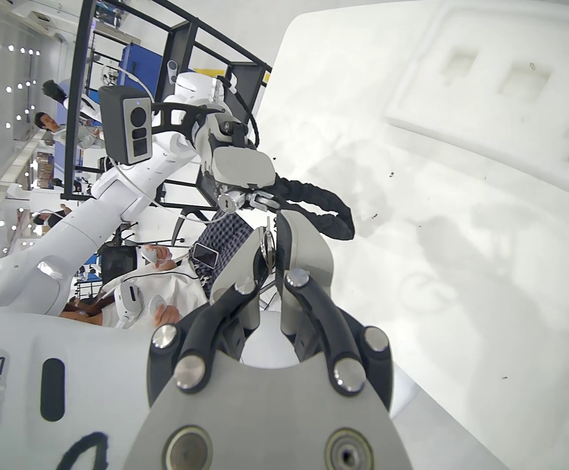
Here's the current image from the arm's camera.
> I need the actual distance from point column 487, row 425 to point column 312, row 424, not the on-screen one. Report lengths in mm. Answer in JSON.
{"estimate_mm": 468}
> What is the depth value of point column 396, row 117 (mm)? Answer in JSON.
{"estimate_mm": 350}
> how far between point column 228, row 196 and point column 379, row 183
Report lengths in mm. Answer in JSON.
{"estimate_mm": 330}
